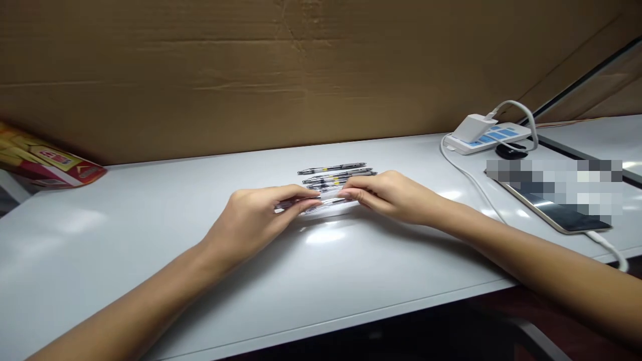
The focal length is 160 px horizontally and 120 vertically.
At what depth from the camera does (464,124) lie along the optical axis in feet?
1.113

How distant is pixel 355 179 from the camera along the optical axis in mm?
196

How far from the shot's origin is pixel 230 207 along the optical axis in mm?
150

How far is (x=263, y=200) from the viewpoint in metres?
0.145

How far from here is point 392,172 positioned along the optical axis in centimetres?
18.9

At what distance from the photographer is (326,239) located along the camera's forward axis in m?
0.218

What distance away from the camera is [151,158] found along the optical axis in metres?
0.331

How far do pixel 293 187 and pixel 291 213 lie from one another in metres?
0.041

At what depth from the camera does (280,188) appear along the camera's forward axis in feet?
0.531

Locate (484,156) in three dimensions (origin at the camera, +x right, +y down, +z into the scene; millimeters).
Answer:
(353, -73, 358)

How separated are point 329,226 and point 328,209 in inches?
1.38

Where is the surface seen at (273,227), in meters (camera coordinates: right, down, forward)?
(-0.056, 0.065, 0.162)

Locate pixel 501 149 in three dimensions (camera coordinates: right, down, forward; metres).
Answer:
(0.386, -0.093, 0.354)

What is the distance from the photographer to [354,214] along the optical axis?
0.246 meters
